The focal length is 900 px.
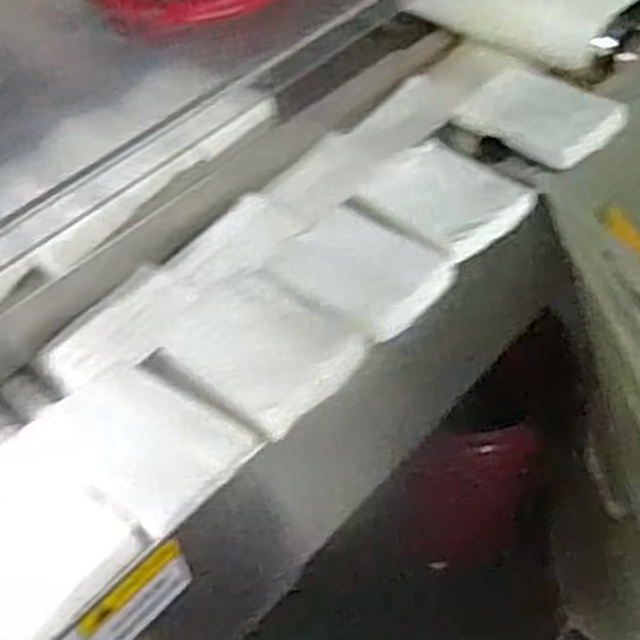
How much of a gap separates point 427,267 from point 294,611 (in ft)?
2.848

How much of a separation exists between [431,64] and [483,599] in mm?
790

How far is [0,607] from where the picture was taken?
41.5 cm

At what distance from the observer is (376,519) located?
1.289 metres

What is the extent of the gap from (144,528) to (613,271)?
394mm

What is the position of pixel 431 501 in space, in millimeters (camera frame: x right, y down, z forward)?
(157, 255, 1273)

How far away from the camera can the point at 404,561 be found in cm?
128.1

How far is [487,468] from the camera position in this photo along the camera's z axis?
1.250 meters

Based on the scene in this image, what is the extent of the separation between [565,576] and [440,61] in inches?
29.60

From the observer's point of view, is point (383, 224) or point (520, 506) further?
point (520, 506)

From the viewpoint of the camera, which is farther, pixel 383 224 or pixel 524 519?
pixel 524 519

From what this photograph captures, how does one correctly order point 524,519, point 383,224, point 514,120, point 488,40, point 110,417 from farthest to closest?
1. point 524,519
2. point 488,40
3. point 514,120
4. point 383,224
5. point 110,417

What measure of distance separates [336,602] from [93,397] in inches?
34.67

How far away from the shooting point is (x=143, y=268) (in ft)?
2.114

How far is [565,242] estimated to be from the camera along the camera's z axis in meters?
0.650

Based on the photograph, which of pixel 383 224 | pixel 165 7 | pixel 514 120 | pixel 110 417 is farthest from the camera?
pixel 514 120

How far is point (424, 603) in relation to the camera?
127.6 centimetres

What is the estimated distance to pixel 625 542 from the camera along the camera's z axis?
95.4 cm

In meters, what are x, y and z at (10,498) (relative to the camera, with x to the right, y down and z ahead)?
(-0.153, 0.088, 0.450)

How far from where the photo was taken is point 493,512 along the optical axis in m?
1.253

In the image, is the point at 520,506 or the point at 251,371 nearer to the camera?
the point at 251,371

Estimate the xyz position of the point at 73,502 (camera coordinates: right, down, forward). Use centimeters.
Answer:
(-12.1, 9.0, 44.8)
